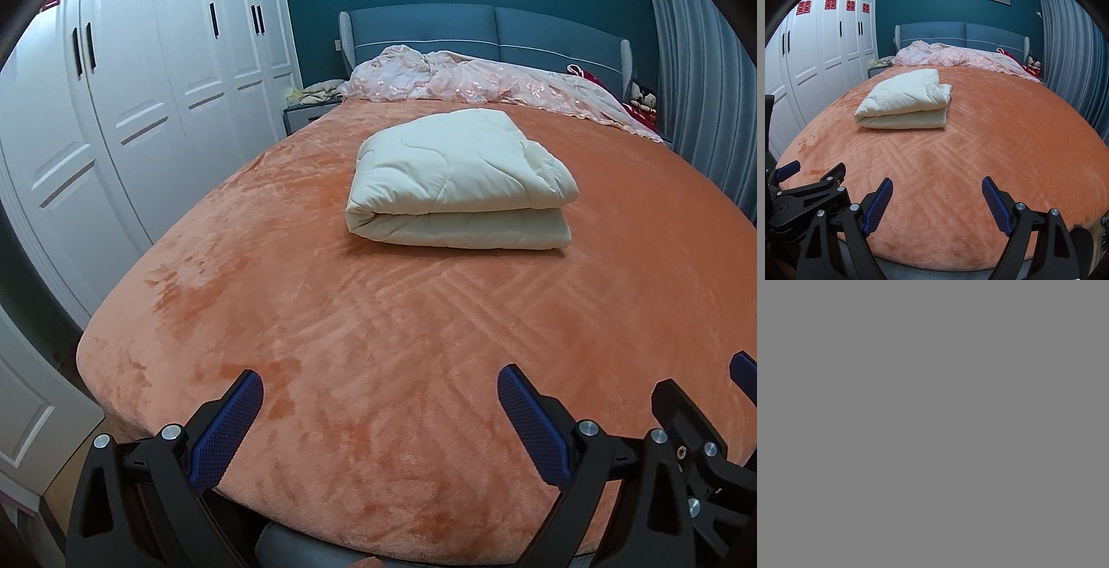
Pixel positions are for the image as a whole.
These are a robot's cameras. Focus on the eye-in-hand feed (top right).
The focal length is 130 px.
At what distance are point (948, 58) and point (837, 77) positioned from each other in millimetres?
1269

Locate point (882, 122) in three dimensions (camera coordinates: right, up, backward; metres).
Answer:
(-0.148, 0.058, -0.333)

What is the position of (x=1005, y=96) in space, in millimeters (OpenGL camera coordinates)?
(343, 242, -573)

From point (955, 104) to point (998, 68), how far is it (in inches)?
45.35

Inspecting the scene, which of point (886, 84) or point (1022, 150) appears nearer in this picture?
point (1022, 150)

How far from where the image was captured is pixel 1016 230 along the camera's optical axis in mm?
51

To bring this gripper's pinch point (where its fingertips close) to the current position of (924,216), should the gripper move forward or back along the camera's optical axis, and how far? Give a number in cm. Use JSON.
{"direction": "forward", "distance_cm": 5.4}

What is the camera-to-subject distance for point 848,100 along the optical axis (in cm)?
55.6

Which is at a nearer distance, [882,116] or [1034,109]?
[882,116]

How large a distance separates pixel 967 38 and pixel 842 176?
1.990 metres

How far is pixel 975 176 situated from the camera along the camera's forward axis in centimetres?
23.8

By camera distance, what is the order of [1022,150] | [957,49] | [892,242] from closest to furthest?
[892,242], [1022,150], [957,49]

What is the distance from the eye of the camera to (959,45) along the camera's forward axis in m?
1.410

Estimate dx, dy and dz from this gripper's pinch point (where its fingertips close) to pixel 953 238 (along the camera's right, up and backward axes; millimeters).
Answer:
(22, -98, -28)

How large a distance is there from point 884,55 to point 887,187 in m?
2.352

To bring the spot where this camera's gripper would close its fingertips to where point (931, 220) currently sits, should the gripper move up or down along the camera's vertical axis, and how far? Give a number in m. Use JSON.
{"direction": "down", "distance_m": 0.078}

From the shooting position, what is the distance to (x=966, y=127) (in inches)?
14.11

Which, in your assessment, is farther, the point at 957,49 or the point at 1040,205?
the point at 957,49

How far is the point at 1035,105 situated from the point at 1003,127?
0.391 m

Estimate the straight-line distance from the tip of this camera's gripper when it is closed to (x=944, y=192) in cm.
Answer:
9.6

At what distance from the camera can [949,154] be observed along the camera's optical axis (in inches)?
11.07

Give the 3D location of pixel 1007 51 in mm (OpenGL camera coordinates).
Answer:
(975, 1294, -1328)

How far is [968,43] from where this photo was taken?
1.390 m

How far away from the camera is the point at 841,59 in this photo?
1.006 metres

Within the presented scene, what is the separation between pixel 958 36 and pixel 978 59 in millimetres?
570

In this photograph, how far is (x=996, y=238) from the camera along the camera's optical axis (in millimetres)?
150

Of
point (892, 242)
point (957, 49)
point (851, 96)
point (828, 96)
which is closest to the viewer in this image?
point (892, 242)
